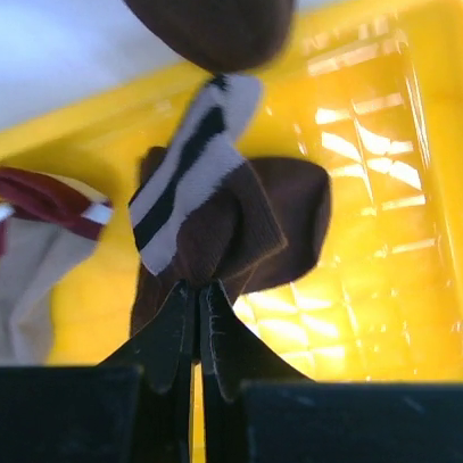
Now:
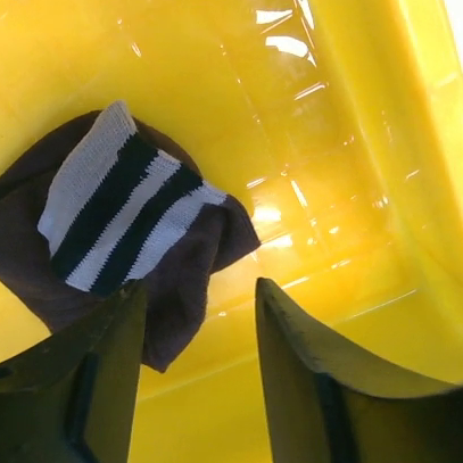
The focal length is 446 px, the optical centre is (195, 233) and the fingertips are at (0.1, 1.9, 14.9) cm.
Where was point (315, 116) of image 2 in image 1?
[425, 261]
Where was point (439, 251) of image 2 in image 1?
out of view
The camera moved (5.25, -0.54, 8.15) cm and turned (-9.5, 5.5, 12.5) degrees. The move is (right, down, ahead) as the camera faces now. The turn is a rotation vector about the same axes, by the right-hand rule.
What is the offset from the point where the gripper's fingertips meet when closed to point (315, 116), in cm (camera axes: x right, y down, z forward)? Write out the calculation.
In image 1: (425, 261)
Lens distortion: small
Corrected for the turn = (425, 261) rotated by (9.5, -5.5, -12.5) degrees = (368, 143)
Parallax in x = 368 - 315 = 53 px
Pixels from centre = 368 - 195 = 173 px
Depth = (focal length × move right - pixels from centre × move ahead) / parallax = (446 × 5.25 - 173 × 8.15) / 53 = (2341.5 - 1409.95) / 53 = 931.55 / 53 = 17.6 cm
Right of the camera = (x - centre x) × depth / focal length = (315 - 195) × 17.6 / 446 = 4.7 cm
Down from the camera = (y - centre y) × depth / focal length = (116 - 233) × 17.6 / 446 = -4.6 cm
Offset = (right, down, depth) - fingertips = (4.7, -4.6, 17.6) - (0.1, 1.9, 14.9) = (4.6, -6.5, 2.7) cm
Between the fingers? no
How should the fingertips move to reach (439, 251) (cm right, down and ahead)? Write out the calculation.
In image 1: out of view, so can't triangulate
Depth ≈ 15.3 cm
Right of the camera = (x - centre x) × depth / focal length = (439 - 195) × 15.3 / 446 = 8.4 cm
Down from the camera = (y - centre y) × depth / focal length = (251 - 233) × 15.3 / 446 = 0.6 cm
Offset = (right, down, depth) - fingertips = (8.4, 0.6, 15.3) - (0.1, 1.9, 14.9) = (8.3, -1.3, 0.4) cm
Between the fingers? no
